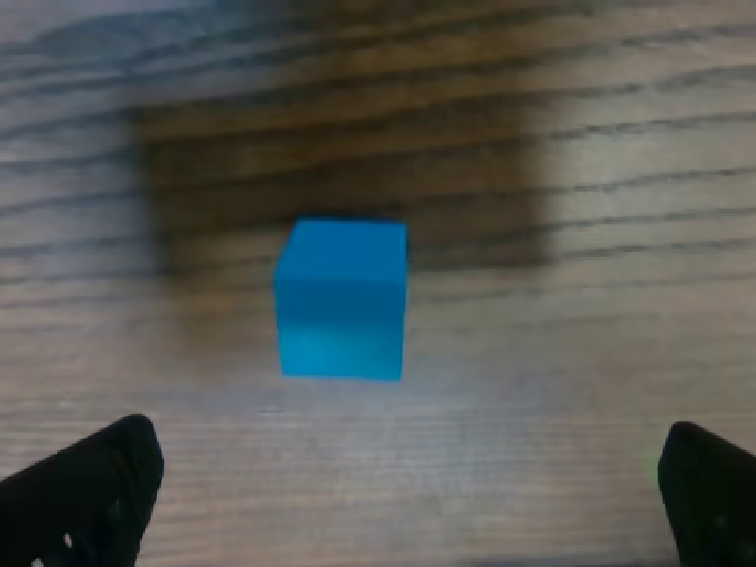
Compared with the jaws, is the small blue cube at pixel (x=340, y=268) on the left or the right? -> Confirmed: left.
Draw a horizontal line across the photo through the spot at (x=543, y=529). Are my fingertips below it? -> No.
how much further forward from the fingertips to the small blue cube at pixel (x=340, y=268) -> 2.0 cm more.
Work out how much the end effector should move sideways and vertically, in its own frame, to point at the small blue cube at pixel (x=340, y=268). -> You'd move 1.4 cm left and 2.8 cm up.
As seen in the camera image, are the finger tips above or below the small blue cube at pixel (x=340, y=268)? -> In the camera image, the finger tips are below the small blue cube at pixel (x=340, y=268).
